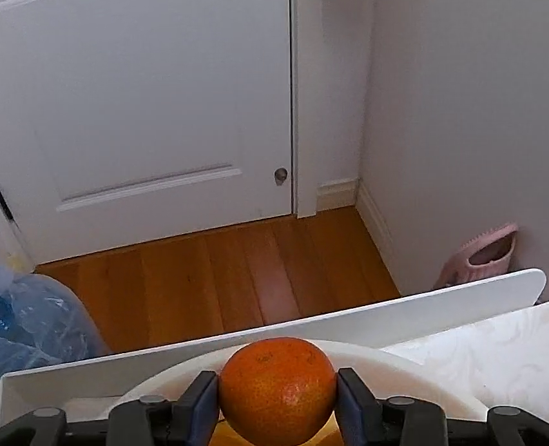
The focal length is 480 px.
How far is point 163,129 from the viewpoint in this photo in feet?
3.61

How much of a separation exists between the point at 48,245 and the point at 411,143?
97.8 centimetres

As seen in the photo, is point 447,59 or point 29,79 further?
point 29,79

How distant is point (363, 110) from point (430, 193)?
0.35m

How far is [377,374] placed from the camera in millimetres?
187

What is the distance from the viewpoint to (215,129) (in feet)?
3.73

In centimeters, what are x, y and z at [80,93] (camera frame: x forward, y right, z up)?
(97.7, -42.5, 29.4)

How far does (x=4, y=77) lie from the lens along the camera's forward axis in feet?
2.94

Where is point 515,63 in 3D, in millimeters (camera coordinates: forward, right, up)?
(593, 336, 233)

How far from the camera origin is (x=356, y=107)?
3.907 ft

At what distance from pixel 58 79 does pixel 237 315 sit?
0.70 m

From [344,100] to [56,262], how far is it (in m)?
0.91

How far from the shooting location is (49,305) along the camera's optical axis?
70.5cm

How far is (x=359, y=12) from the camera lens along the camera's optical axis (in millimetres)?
1002

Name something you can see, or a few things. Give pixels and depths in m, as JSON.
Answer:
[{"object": "white door", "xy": [131, 20], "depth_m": 0.901}]

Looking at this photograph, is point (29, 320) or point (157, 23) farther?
point (157, 23)

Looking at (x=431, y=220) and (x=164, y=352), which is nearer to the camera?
(x=164, y=352)

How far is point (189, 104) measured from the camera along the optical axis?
3.519 feet
